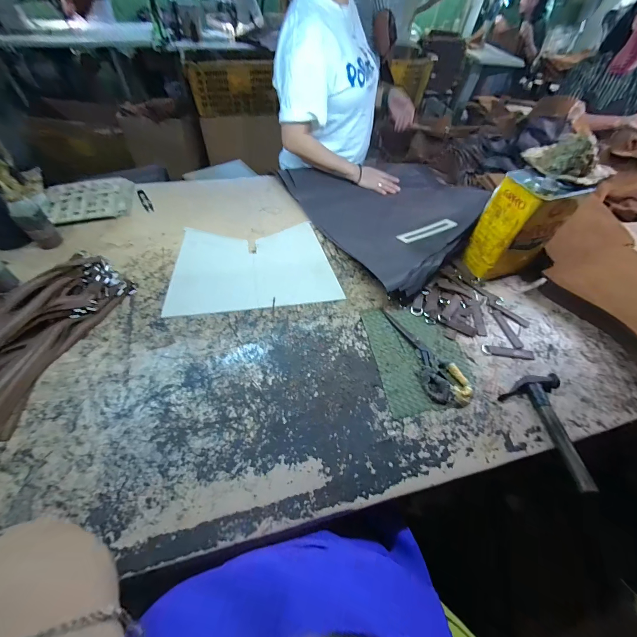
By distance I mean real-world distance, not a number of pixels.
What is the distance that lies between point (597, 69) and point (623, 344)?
1570 millimetres

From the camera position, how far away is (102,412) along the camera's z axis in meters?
0.49

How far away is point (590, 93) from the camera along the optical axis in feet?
4.71

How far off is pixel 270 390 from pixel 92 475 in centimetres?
28.6

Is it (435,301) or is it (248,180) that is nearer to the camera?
(435,301)

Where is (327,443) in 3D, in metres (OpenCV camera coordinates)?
(0.015, 0.206, 0.482)

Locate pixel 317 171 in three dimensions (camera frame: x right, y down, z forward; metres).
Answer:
(-0.004, -0.502, 1.003)

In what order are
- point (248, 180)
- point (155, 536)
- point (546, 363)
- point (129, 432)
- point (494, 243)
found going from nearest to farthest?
1. point (155, 536)
2. point (129, 432)
3. point (546, 363)
4. point (494, 243)
5. point (248, 180)

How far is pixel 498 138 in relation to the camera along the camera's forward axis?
2.978ft

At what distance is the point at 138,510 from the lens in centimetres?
41.2

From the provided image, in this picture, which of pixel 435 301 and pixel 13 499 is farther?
pixel 435 301

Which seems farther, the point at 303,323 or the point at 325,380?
the point at 303,323

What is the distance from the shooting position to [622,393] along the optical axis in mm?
594

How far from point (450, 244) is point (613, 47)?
5.527 feet

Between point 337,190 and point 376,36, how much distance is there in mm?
1940

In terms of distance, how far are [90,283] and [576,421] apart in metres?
1.00

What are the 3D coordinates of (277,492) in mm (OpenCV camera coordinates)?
(-62, 259, 436)

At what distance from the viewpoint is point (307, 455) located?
0.47 m

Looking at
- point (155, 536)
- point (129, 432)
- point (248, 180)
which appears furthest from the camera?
point (248, 180)

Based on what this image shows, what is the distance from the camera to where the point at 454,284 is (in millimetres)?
705

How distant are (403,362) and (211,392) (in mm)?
368

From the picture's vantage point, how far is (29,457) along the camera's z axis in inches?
17.56

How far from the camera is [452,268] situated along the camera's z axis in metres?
0.75
